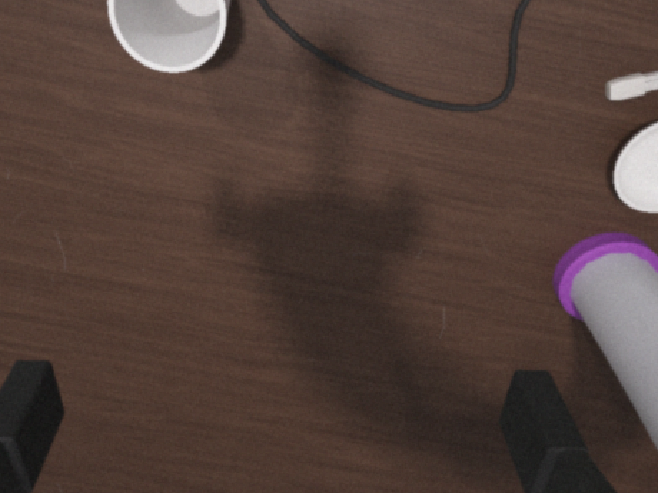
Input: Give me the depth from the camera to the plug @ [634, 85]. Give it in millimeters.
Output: 463
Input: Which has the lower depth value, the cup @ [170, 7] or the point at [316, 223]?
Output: cup @ [170, 7]
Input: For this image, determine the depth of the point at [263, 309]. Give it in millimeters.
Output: 589
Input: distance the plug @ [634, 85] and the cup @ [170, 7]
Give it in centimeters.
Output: 35.5
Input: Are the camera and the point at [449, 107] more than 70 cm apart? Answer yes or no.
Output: No.
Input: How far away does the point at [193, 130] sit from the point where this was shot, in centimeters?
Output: 48.6
